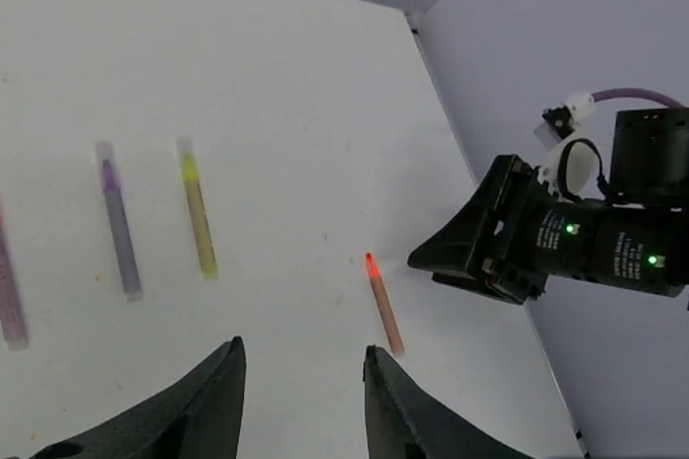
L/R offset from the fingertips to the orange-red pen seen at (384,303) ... 2.3 inches right
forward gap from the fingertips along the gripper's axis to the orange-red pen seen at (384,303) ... 9.5 inches
